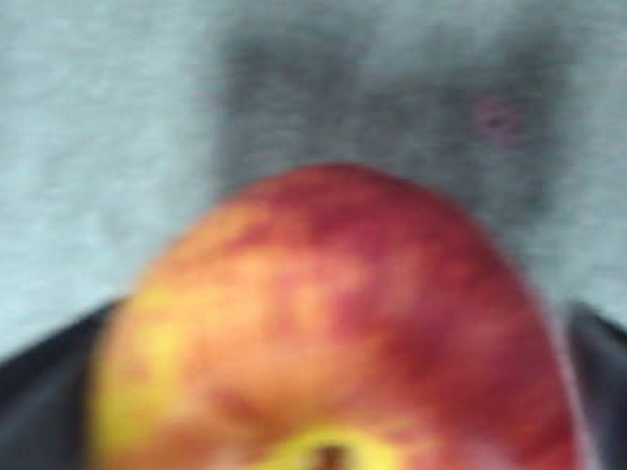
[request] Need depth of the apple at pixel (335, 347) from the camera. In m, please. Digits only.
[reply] 0.086
